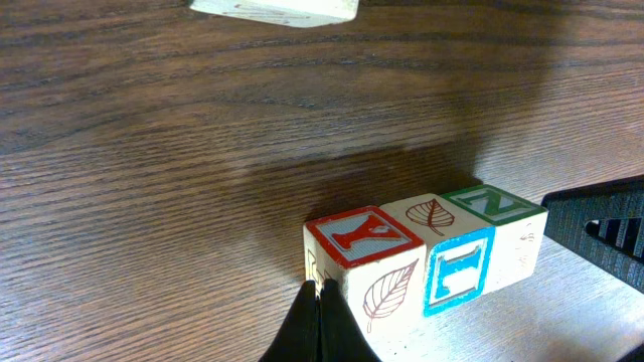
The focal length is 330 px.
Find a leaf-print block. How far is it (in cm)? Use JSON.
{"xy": [363, 250], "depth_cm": 9.5}
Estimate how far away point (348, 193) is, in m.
0.12
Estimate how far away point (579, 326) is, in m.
0.25
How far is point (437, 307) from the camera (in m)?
0.11
